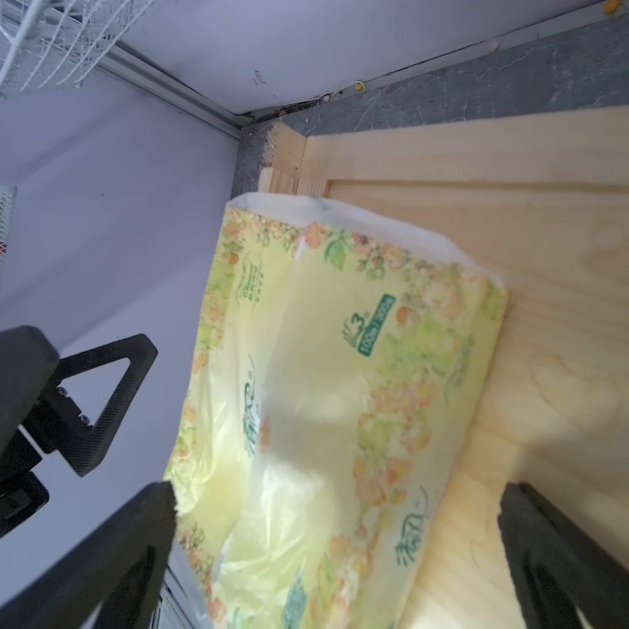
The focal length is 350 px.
> How big a vertical shift, in the end effector's frame, aims the gripper at the yellow-green tissue pack? Roughly is fine.
up by 44 millimeters
> How far does the hand have to reach forward to get level with the yellow-green tissue pack? Roughly is fine.
about 20 millimeters
